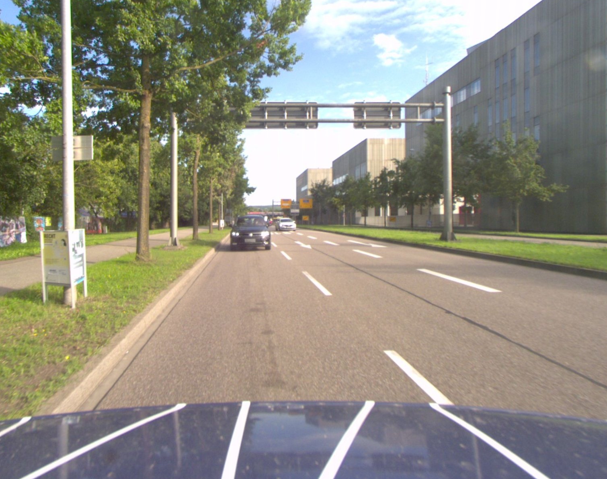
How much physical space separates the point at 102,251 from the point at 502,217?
45.0 meters

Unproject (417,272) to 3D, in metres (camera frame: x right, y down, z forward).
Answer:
(2.95, 0.88, 10.74)

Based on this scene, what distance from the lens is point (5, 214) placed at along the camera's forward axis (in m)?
16.5

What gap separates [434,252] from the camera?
15.9 metres

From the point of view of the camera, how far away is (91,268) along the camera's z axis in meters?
10.2

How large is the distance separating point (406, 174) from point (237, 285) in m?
47.0

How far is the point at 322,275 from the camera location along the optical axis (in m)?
10.2

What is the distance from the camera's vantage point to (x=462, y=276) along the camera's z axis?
10178 millimetres

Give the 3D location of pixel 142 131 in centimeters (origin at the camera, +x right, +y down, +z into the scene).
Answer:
(-456, -299, 945)

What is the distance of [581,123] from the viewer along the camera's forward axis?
36737 mm

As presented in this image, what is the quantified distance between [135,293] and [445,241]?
47.8ft

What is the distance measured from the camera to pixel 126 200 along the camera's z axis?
117 ft

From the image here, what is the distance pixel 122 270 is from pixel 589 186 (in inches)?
1577

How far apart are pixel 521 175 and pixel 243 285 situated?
31627 millimetres

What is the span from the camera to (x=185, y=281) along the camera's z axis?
333 inches

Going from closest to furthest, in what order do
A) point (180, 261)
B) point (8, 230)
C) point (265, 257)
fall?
point (180, 261) < point (265, 257) < point (8, 230)

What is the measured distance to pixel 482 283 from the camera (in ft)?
30.3

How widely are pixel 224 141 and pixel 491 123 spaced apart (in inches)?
1794

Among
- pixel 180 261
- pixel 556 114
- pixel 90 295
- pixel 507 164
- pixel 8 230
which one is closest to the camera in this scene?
pixel 90 295

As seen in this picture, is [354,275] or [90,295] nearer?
[90,295]

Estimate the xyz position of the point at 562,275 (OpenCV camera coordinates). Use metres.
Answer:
(6.04, 0.83, 10.03)

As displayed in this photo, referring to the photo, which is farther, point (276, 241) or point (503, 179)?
point (503, 179)

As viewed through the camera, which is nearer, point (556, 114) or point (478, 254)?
point (478, 254)
